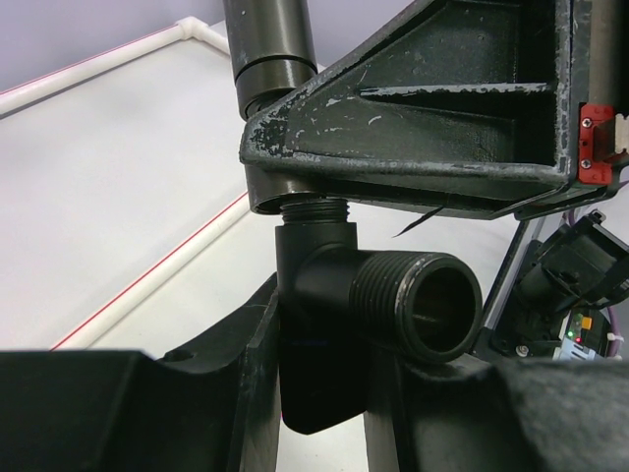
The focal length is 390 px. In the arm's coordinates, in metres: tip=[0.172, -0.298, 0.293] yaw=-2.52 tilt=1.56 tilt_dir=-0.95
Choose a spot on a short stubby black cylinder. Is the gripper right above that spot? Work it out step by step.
Short stubby black cylinder: pixel (411, 304)
Going straight down, the gripper lands at: (322, 286)
Gap right in the image: about 0.006 m
Gap up in the image: about -0.046 m
Image right, in the arm's axes = (cos(yaw), sin(yaw)) = (cos(-2.52), sin(-2.52)) = (-0.813, -0.582)
Image up, in the arm's axes = (-sin(yaw), cos(yaw)) = (0.582, -0.813)
Move = gap right * image right + gap up * image up = 0.006 * (-0.813, -0.582) + (-0.046) * (0.582, -0.813) = (-0.032, 0.034) m
Target = tip + move = (0.172, -0.298) + (-0.032, 0.034) = (0.140, -0.264) m
Distance to move = sqrt((-0.032)^2 + 0.034^2) = 0.047 m
Lined up (within 0.02 m)? 0.047 >= 0.02, so no
